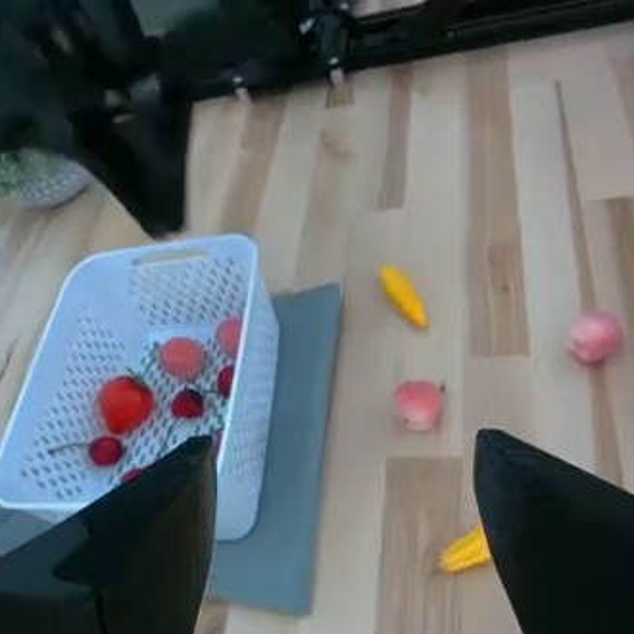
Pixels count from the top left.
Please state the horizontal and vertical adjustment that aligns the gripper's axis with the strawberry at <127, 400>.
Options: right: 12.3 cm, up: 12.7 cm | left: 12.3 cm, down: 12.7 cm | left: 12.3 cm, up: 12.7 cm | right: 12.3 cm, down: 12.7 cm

left: 12.3 cm, down: 12.7 cm

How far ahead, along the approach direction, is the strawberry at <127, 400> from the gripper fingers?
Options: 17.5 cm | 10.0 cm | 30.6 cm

30.6 cm

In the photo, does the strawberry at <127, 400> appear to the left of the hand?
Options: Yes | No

Yes

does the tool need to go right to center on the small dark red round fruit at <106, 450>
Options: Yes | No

No

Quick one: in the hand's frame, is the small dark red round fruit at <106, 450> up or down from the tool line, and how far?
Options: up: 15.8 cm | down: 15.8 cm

down: 15.8 cm

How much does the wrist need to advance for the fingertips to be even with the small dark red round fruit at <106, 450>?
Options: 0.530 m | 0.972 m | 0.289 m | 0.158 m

0.289 m

